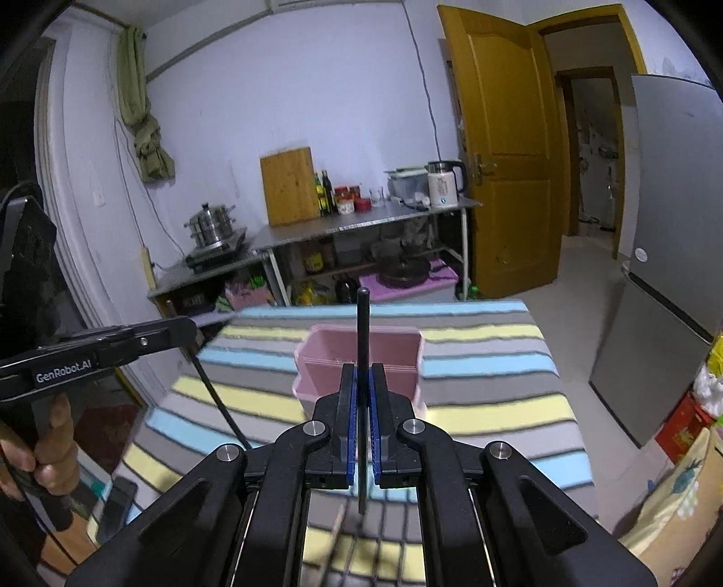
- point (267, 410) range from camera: 43 cm
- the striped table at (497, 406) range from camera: 35 cm
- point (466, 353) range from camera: 46 cm
